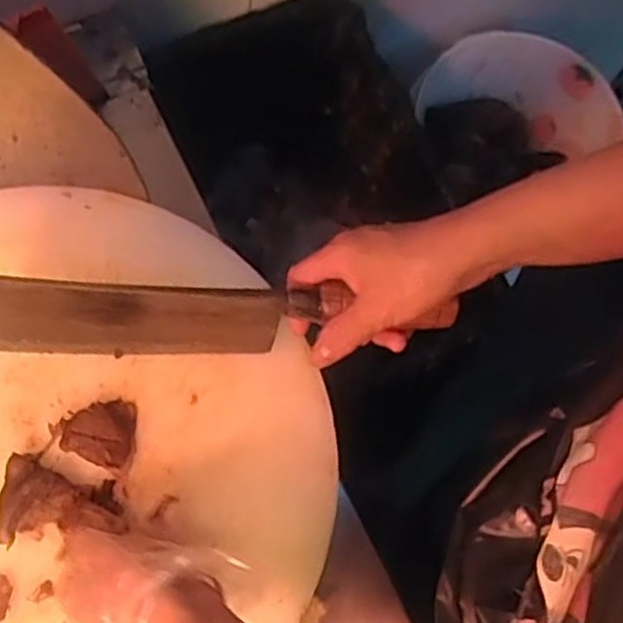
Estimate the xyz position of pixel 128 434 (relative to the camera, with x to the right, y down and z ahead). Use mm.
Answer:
(-128, 86, 499)

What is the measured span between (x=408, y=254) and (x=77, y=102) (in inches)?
8.59

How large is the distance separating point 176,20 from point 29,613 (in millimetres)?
593

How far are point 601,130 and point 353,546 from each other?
0.760 meters

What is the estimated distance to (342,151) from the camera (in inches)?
35.91

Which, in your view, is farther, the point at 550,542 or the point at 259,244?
the point at 259,244

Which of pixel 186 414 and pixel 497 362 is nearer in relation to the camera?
pixel 186 414

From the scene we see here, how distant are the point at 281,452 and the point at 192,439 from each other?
0.064 m

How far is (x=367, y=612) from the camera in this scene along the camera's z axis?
53.8 centimetres

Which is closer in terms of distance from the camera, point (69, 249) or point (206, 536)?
point (206, 536)

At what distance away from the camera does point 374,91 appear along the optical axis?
786mm

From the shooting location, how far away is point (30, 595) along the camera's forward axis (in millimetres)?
455

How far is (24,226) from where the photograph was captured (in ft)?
1.791

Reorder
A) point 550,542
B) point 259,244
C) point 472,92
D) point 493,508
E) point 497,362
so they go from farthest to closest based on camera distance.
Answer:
point 472,92 → point 259,244 → point 497,362 → point 493,508 → point 550,542

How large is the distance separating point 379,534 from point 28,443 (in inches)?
15.36

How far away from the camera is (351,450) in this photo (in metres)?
0.735

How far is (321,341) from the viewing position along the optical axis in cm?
45.5

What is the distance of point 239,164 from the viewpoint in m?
0.948

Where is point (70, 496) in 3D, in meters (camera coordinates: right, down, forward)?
(-0.161, 0.123, 0.467)

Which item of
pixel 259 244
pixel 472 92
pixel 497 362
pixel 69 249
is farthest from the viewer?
pixel 472 92

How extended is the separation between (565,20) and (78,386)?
124.8 centimetres

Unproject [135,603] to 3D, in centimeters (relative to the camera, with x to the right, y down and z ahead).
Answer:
(-9.2, 15.4, 36.3)

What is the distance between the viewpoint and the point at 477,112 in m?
1.162
